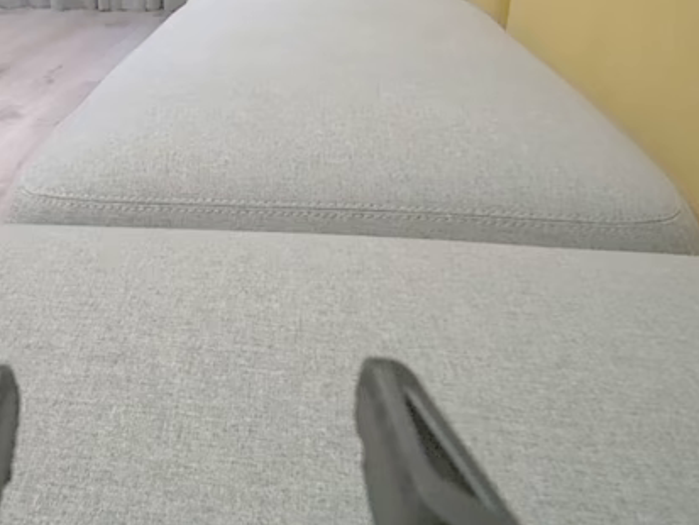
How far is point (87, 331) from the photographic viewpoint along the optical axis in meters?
0.335

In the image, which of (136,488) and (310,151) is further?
(310,151)

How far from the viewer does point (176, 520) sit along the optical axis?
24.2 centimetres

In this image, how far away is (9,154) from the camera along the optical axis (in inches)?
69.38

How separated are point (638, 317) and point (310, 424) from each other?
186 millimetres

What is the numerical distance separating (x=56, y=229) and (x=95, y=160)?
21.5cm

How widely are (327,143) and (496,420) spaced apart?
43.2 cm

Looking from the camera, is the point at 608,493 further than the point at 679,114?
No

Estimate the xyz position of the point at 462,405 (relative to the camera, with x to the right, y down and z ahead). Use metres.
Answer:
(0.040, 0.052, 0.316)

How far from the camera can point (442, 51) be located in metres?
1.052

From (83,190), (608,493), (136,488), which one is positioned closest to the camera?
(136,488)

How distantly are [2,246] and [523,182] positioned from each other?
1.335ft

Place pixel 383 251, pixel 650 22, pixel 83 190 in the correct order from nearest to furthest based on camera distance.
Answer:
pixel 383 251 < pixel 83 190 < pixel 650 22

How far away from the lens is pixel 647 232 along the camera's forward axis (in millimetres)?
675

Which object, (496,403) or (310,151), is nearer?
(496,403)

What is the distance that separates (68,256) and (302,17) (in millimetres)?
869

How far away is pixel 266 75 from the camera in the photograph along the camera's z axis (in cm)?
86.4

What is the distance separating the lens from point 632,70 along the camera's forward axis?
0.962 meters

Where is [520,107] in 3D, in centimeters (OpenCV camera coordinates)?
(15.3, -14.3, 83.6)

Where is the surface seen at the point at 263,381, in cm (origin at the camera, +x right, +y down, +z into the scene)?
(-3.2, 4.5, 31.2)

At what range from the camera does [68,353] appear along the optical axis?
317 millimetres

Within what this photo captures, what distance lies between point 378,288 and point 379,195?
25.3cm

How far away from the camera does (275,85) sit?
2.705 ft
